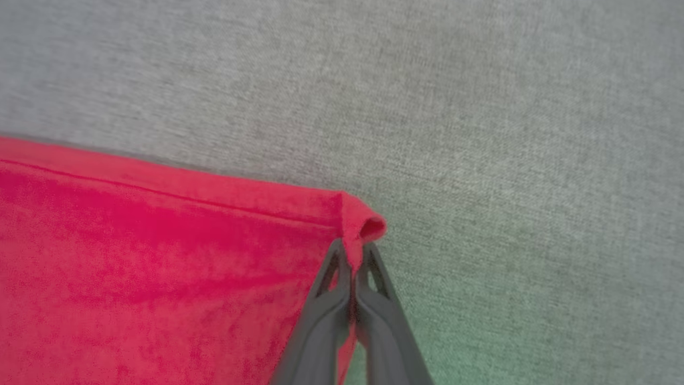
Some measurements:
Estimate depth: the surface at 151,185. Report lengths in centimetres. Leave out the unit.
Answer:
11.0
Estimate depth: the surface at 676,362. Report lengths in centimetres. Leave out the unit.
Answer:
11.2
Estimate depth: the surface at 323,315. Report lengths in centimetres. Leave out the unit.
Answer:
7.0
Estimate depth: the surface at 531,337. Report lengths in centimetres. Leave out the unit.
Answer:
11.1
